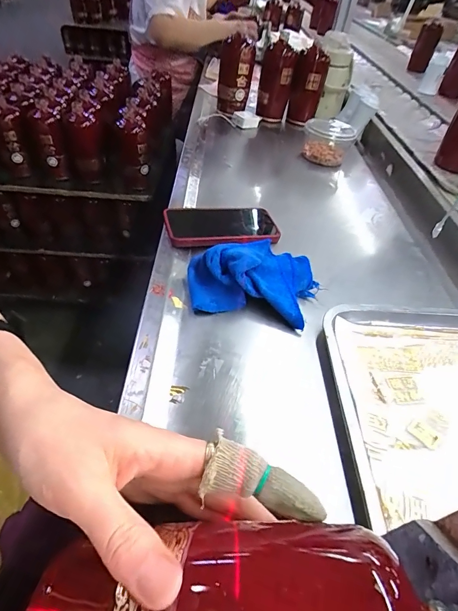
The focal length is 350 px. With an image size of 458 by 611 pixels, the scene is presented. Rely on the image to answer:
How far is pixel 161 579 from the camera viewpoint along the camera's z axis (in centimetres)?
13.4

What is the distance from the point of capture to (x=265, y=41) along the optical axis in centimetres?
145.8

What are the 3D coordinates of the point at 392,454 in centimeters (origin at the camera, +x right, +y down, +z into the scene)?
(14.6, 13.4, 31.3)

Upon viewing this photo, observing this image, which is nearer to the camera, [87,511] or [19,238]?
[87,511]

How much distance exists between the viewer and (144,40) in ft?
4.072

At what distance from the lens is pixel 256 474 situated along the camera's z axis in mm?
182

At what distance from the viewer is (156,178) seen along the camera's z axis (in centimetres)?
98.9

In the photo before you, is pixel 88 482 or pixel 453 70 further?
pixel 453 70

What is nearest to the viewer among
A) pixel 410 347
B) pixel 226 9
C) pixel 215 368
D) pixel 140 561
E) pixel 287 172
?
pixel 140 561

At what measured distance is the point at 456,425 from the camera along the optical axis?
0.339 meters

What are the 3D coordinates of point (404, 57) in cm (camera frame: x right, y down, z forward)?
(90.2, -127.1, 179.5)

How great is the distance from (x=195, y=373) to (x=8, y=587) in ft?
0.672

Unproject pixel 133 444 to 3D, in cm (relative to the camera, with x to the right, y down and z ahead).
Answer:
(-4.8, 7.0, 17.6)

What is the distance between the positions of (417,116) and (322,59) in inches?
17.43

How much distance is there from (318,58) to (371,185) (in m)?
0.347

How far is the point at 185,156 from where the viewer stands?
2.277 ft

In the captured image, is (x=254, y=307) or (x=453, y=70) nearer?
(x=254, y=307)

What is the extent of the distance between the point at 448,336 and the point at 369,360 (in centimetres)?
11.6

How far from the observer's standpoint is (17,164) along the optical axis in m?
0.939

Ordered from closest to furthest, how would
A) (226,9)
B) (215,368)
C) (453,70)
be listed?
(215,368) → (453,70) → (226,9)

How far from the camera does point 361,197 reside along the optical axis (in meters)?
0.800

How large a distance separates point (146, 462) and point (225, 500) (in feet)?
0.194

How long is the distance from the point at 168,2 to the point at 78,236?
0.778 m
